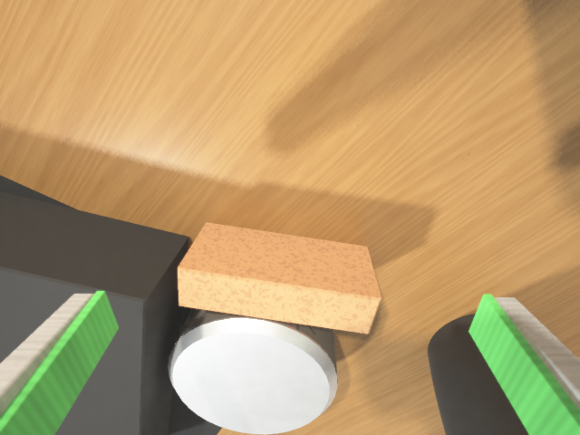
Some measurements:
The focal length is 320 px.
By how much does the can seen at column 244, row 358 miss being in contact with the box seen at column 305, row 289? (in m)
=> 0.007 m
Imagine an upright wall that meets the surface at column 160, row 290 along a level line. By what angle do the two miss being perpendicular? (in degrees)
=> 90 deg
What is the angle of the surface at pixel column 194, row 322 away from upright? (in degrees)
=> 0 deg
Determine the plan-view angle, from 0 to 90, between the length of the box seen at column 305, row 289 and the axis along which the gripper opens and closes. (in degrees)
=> 8 deg
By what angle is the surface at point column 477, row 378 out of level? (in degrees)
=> 86 deg
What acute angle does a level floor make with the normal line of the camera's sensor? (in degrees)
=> 62 deg
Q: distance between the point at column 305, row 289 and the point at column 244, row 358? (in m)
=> 0.052 m
